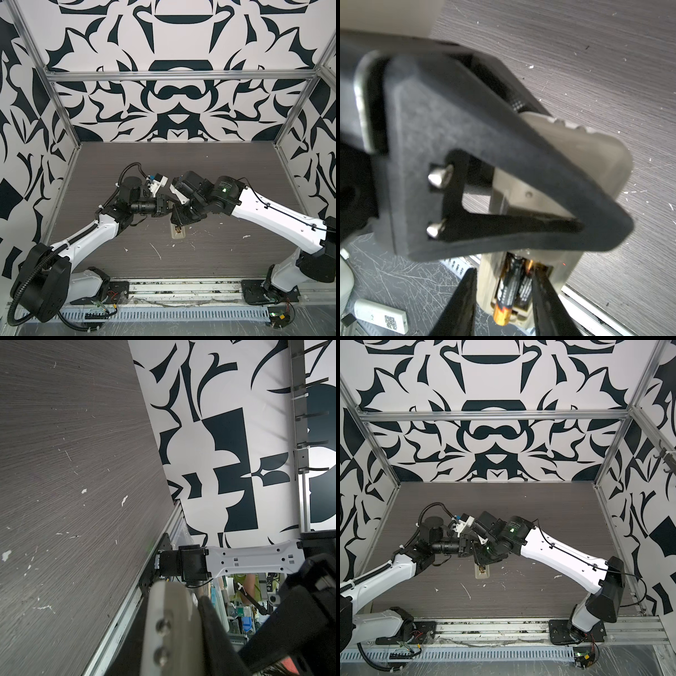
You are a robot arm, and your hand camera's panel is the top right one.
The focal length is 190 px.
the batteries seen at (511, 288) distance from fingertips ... 0.011 metres
